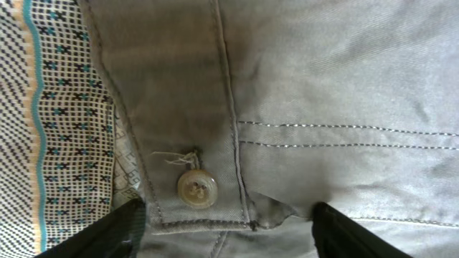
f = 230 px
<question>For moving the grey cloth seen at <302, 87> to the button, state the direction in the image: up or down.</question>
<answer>Down.</answer>
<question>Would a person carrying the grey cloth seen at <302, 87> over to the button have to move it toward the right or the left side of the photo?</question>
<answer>Left.</answer>
